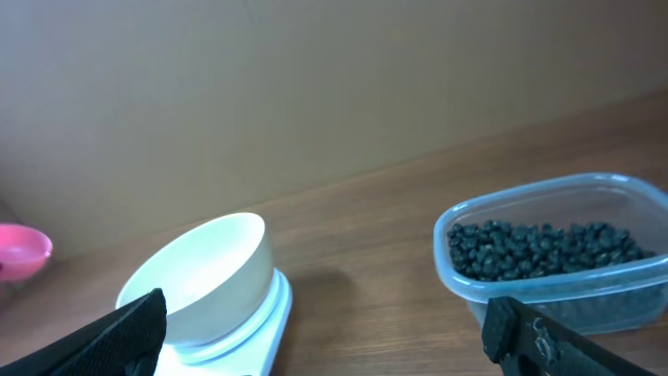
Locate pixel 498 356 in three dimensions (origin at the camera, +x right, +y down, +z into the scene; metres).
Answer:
(0.045, 0.046, 0.091)

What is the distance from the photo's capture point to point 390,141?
607 mm

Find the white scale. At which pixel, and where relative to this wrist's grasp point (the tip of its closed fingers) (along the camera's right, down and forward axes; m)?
[269, 319], offset (-0.062, 0.101, 0.253)

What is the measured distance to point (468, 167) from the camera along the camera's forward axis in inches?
20.18

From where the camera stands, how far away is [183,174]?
2.371 feet

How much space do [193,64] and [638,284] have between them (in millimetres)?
650

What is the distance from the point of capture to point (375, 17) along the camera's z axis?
0.52 m

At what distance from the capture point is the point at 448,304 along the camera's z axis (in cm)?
31.1

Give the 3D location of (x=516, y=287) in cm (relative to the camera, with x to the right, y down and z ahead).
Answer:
(11.7, 6.4, 21.3)

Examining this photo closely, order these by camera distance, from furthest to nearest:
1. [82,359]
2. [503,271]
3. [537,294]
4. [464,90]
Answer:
1. [464,90]
2. [503,271]
3. [537,294]
4. [82,359]

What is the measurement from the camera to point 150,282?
1.265ft

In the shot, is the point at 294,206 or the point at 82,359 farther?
the point at 294,206

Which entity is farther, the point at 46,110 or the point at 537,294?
the point at 46,110

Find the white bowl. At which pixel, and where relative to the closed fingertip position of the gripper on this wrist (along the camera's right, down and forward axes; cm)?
(199, 272), offset (-16.4, 7.2, 33.0)

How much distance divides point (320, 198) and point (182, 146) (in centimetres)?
31.3

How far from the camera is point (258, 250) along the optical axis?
33.1 cm

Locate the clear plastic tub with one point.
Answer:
[523,298]

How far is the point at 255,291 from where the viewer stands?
33.0 cm

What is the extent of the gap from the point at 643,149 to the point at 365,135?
37.6 cm

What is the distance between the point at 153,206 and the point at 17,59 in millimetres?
379
